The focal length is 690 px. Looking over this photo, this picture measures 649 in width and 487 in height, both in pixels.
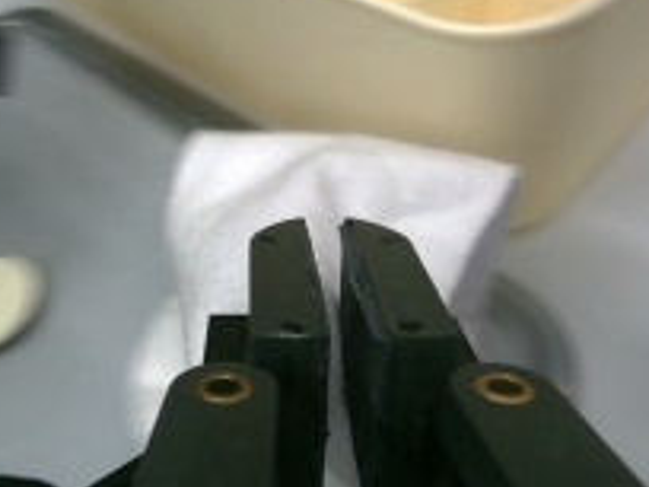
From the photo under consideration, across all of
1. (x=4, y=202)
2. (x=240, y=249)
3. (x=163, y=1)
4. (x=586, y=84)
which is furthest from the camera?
(x=4, y=202)

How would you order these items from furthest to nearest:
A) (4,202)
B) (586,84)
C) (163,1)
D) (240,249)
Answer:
(4,202)
(163,1)
(586,84)
(240,249)

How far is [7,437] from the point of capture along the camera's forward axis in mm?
185

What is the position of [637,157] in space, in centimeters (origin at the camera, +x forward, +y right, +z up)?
(20.6, 8.9, 2.5)

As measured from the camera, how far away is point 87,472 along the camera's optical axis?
0.574 feet

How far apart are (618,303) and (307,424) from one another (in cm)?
13.0

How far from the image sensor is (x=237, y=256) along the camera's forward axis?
116mm

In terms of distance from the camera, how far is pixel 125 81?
27.0 centimetres

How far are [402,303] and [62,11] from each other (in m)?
0.290

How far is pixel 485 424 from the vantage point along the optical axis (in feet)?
0.206

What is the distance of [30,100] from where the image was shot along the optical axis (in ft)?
0.905

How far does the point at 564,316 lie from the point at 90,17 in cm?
22.8

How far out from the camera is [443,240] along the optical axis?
4.64 inches

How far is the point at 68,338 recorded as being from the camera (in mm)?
201

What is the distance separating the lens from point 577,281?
0.186 m

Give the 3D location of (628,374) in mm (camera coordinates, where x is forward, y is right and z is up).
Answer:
(169, 71, -31)

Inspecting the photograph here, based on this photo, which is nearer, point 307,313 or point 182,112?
point 307,313

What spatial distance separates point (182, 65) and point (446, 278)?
0.560ft

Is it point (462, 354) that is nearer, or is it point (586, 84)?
point (462, 354)

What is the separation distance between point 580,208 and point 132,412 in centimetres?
13.5

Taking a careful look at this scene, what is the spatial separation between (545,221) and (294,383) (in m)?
0.142

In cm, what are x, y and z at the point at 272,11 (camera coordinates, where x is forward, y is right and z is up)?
(17.7, -1.4, 6.0)
